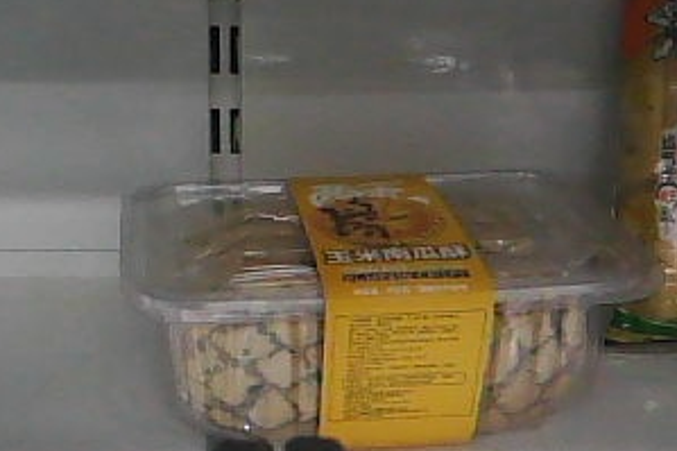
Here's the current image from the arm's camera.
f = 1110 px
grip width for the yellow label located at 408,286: 72 mm
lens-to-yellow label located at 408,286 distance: 472 mm
